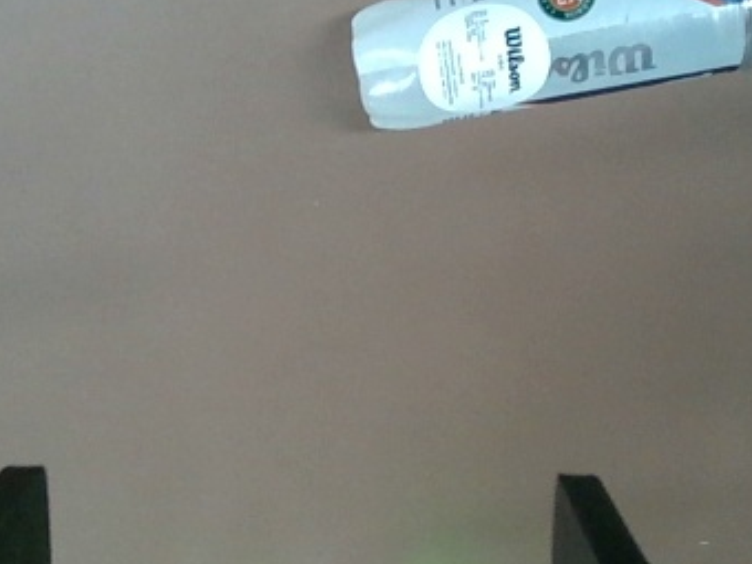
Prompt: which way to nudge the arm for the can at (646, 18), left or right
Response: right

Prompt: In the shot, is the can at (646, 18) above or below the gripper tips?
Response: above

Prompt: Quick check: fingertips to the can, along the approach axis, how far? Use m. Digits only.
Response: 0.295

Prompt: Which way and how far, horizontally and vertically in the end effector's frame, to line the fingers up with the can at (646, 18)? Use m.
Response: right by 0.161, up by 0.131

